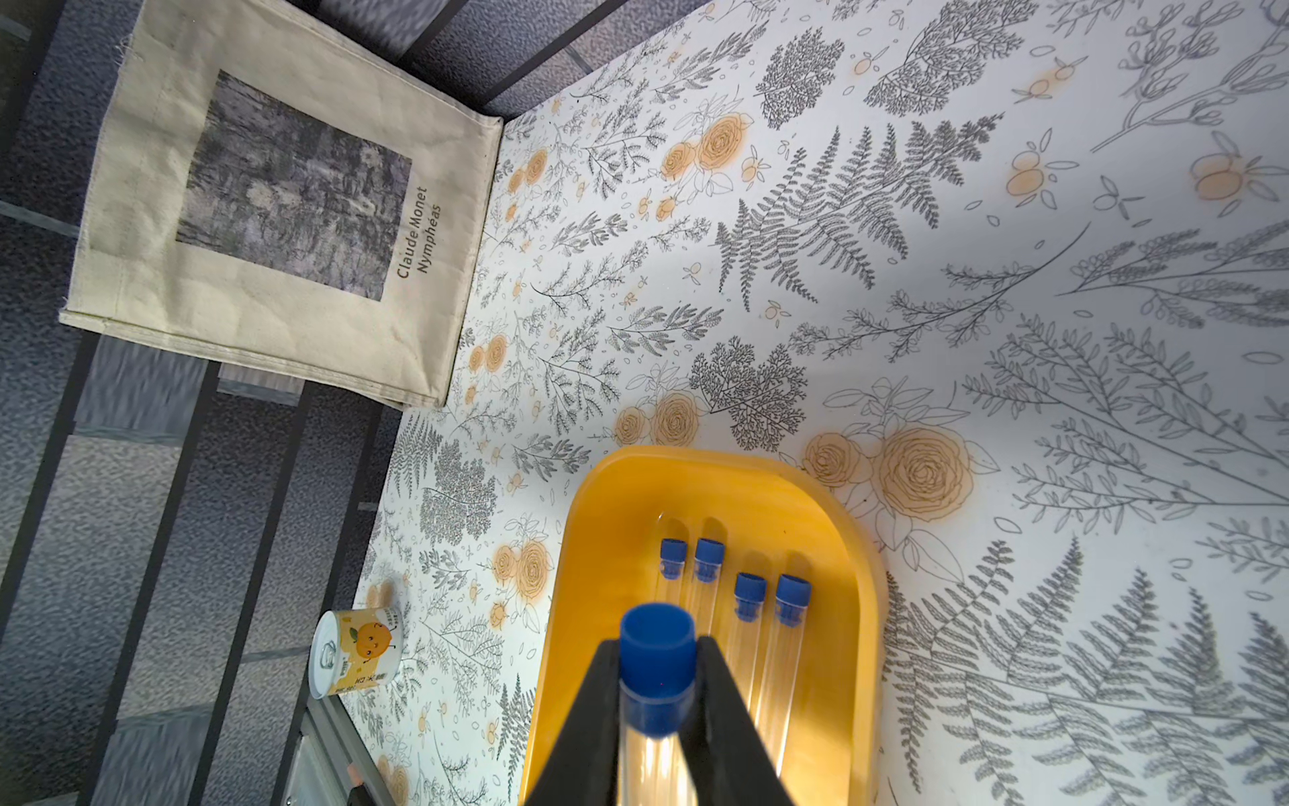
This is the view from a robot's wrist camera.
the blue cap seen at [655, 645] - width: 0.6 inches
